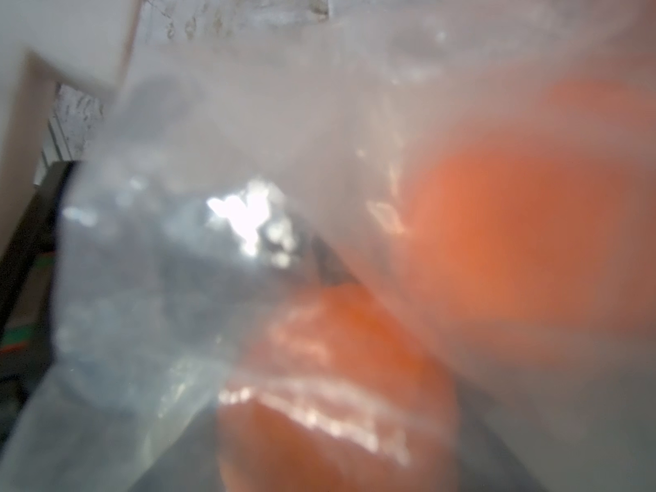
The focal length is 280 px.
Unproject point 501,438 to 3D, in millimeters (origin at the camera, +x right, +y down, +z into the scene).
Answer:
(46, 48, 72)

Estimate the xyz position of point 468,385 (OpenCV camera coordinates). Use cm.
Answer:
(4.6, 4.3, 9.0)

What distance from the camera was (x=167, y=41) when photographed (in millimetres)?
220

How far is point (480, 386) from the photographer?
0.093m

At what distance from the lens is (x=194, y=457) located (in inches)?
3.04

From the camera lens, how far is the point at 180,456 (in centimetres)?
7.8

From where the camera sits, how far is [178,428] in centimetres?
8.1

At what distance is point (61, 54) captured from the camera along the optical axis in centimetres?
6.5

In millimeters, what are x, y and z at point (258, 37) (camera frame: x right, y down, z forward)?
(-45, -125, 179)

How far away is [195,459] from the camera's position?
0.077m

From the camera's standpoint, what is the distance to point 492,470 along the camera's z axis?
80 mm

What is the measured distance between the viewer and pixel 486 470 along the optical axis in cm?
7.9
